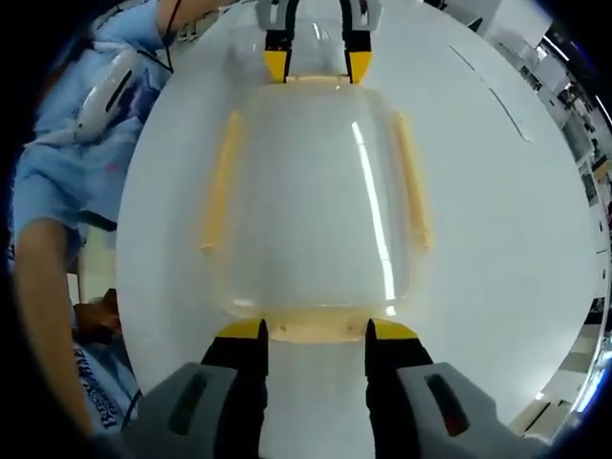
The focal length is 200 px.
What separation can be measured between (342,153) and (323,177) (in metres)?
0.026

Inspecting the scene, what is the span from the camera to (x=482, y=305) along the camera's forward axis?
120 mm

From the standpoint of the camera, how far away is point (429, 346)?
115 millimetres

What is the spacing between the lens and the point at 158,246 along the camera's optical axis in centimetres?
12.9

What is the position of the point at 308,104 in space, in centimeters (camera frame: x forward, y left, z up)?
(15.7, 0.8, 11.7)

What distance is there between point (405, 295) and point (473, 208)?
0.334 ft

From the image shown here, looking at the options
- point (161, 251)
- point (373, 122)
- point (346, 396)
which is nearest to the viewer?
point (346, 396)

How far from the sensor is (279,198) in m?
0.137

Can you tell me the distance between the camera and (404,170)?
143 millimetres

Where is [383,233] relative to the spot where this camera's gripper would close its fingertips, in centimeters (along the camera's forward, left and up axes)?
(0.5, -3.4, 5.5)

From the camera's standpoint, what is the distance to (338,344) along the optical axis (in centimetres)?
11.6

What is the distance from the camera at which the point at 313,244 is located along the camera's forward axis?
13.0 centimetres

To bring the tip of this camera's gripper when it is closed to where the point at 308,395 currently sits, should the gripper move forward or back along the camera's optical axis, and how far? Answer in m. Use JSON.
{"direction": "back", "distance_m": 0.020}

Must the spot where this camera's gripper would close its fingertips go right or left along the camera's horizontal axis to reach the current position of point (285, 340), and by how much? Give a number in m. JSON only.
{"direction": "left", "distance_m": 0.032}

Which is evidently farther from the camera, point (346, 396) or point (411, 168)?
point (411, 168)

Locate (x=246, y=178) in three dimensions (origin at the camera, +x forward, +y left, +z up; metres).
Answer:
(0.140, 0.053, 0.041)

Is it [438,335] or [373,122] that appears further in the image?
[373,122]

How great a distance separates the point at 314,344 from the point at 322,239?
7.0cm

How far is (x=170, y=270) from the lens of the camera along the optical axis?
12.5 centimetres

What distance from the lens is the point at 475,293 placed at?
12.3 centimetres

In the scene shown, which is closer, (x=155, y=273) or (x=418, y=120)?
(x=155, y=273)

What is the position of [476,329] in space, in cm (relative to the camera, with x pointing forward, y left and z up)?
(11.6, -13.5, -8.2)

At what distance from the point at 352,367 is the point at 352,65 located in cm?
24.7

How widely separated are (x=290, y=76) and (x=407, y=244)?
0.191 metres

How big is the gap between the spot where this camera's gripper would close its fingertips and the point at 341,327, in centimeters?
1.2

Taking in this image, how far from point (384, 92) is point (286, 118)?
0.359 ft

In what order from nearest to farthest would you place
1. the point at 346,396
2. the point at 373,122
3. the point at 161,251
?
the point at 346,396 < the point at 161,251 < the point at 373,122
